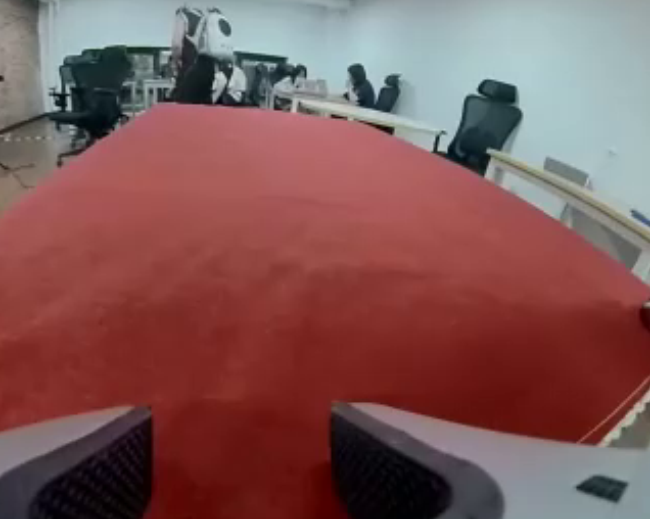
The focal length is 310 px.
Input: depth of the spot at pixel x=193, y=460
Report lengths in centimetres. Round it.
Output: roughly 11cm
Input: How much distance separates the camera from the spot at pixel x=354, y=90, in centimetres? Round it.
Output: roughly 353cm
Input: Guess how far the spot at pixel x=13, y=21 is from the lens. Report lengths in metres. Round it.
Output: roughly 2.64m
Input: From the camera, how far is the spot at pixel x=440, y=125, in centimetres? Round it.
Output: roughly 311cm
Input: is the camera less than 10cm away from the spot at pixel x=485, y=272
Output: no
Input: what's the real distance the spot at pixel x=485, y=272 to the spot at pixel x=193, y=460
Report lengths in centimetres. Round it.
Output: roughly 31cm
